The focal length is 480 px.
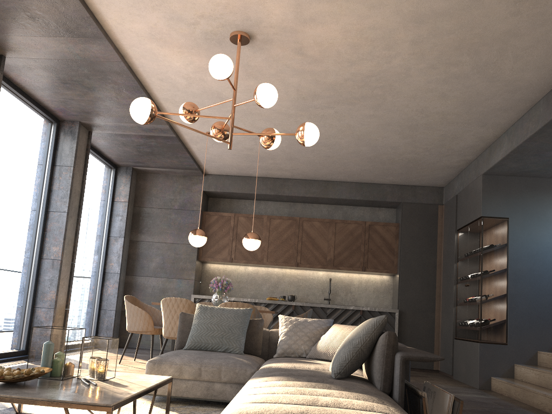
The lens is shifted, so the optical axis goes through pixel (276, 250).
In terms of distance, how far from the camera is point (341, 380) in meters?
2.75

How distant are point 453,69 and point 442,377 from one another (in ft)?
14.6

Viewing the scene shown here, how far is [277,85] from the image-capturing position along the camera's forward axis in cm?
489

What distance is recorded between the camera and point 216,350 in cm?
406

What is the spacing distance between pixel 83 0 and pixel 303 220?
511 cm

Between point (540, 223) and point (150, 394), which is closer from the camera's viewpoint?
point (150, 394)

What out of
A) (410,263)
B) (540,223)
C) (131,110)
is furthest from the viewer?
(410,263)

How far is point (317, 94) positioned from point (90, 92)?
2.50m

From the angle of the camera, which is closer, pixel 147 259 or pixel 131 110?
pixel 131 110

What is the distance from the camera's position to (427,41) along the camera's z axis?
393cm

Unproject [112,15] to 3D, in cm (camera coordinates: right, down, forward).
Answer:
(-134, -192, 390)

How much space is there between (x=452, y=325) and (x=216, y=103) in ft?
16.1

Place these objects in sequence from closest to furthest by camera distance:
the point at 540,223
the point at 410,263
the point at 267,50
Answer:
the point at 267,50
the point at 540,223
the point at 410,263

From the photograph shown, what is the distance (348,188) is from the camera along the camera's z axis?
8.09 m

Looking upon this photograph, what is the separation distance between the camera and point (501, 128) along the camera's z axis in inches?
217

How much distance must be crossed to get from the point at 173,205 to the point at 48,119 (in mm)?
2653

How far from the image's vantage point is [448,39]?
3882 mm

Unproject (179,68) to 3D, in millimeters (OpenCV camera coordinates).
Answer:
(-945, -1791, 4674)

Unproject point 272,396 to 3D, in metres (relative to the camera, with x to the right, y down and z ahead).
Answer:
(-0.02, 0.65, 2.12)

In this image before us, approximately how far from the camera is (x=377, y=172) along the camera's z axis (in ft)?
24.5

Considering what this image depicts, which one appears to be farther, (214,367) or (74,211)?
(74,211)

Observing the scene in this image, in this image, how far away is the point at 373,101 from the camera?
5.08 metres

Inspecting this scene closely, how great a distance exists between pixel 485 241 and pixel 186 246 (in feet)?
15.3
